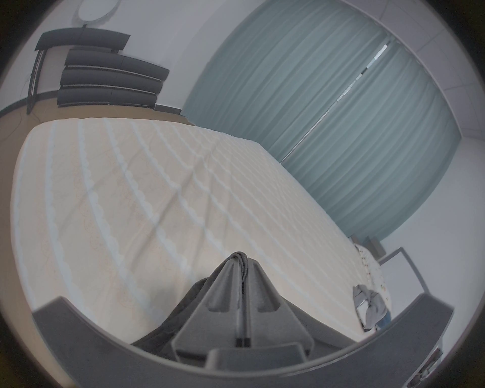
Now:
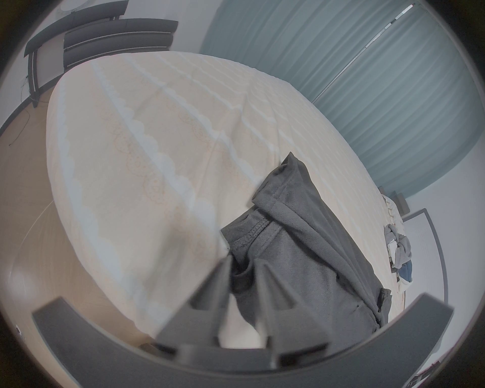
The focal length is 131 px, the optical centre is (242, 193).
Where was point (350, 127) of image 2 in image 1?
[319, 182]
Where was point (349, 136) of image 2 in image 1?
[318, 190]
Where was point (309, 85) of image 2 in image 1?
[279, 144]
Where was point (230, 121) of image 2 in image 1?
[139, 241]
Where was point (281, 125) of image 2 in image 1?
[214, 223]
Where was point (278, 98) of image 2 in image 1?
[230, 175]
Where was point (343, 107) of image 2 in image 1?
[312, 163]
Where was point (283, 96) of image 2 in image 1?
[240, 168]
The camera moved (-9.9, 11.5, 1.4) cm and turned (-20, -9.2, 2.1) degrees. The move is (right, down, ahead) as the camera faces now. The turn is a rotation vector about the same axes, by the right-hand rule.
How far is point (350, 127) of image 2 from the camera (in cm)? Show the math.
Same point in image 1: (319, 182)
Lens distortion: too large to triangulate
Depth ≈ 102.5 cm
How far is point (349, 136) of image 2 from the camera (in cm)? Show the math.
Same point in image 1: (318, 190)
Lens distortion: too large to triangulate
Depth ≈ 107.8 cm
